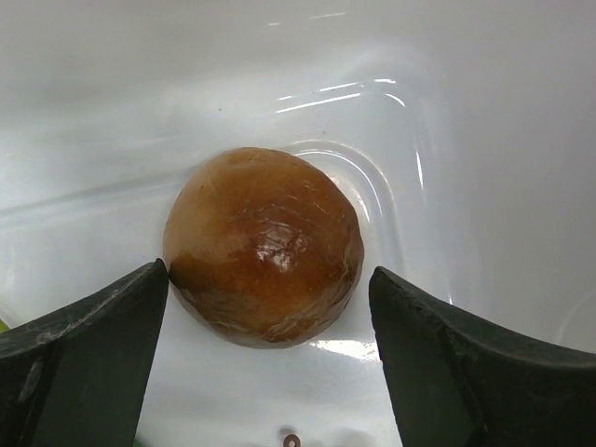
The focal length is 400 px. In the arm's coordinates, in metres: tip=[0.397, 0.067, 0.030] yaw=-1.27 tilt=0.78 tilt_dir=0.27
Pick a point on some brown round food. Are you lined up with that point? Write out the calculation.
Brown round food: at (263, 244)
Going straight down, the gripper lands at: (265, 278)
Gap right in the image ≈ -0.001 m
Gap up in the image ≈ 0.016 m
Image right, in the arm's axes = (cos(yaw), sin(yaw)) = (cos(-1.27), sin(-1.27)) = (0.296, -0.955)
Image up, in the arm's axes = (-sin(yaw), cos(yaw)) = (0.955, 0.296)
Move = gap right · image right + gap up · image up = -0.001 · (0.296, -0.955) + 0.016 · (0.955, 0.296) = (0.015, 0.006) m
Goal = tip + move = (0.397, 0.067) + (0.015, 0.006) = (0.412, 0.073) m
Distance to move = √(0.015² + 0.006²) = 0.016 m
Lined up (within 0.02 m)? 0.016 < 0.02, so yes
